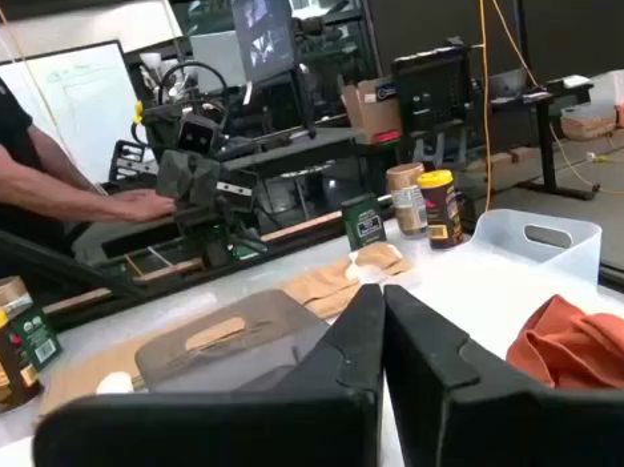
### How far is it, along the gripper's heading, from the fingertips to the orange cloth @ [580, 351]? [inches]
5.0

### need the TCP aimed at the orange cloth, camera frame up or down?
down

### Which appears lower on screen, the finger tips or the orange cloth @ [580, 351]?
the orange cloth @ [580, 351]

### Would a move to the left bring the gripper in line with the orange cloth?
nope

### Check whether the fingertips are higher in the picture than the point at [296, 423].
yep

